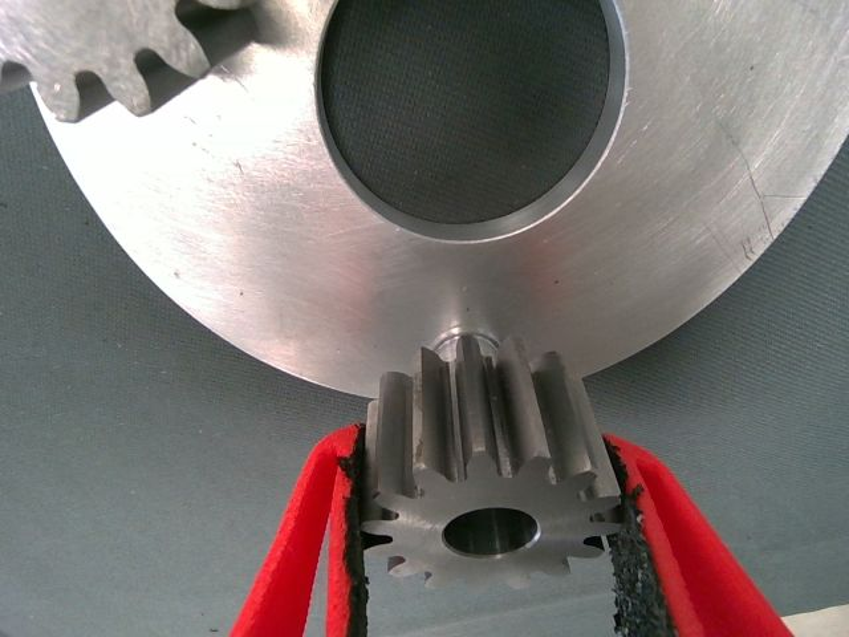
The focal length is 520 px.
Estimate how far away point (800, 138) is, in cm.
9.1
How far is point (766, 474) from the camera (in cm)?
16.0
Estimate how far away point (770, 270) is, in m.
0.115
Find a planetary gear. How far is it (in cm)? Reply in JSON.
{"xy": [490, 498], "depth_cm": 7.5}
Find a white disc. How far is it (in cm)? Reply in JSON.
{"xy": [200, 254], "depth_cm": 9.4}
